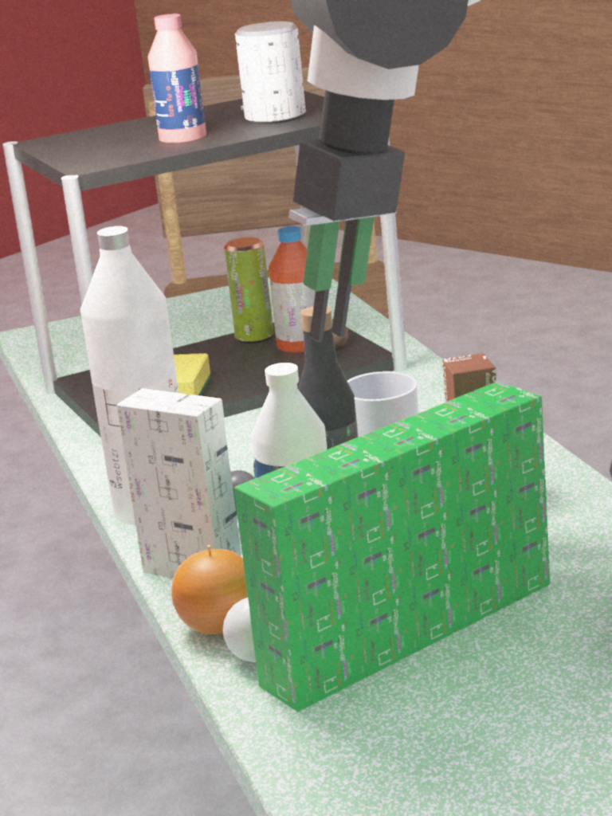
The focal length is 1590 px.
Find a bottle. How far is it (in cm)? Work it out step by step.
Location: (289, 289)
Endpoints: (285, 226), (299, 351)
Size in pixels = √((299 − 285)² + (351 − 226)²) = 126 px
Actual size ≈ 16.4 cm
Distance from the camera = focal length × actual size ÷ size in pixels = 1590 × 16.4 ÷ 126 = 207.0 cm
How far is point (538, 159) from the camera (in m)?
4.42
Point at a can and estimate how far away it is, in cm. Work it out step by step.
Location: (249, 290)
Endpoints: (243, 237), (254, 342)
Size in pixels = √((254 − 243)² + (342 − 237)²) = 106 px
Actual size ≈ 14.0 cm
Distance from the camera = focal length × actual size ÷ size in pixels = 1590 × 14.0 ÷ 106 = 210.0 cm
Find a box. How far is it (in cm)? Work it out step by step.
Location: (178, 477)
Endpoints: (130, 487), (230, 472)
Size in pixels = √((230 − 130)² + (487 − 472)²) = 101 px
Actual size ≈ 10.2 cm
Distance from the camera = focal length × actual size ÷ size in pixels = 1590 × 10.2 ÷ 101 = 160.6 cm
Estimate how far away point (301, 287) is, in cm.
204.7
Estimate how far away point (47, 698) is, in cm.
264.0
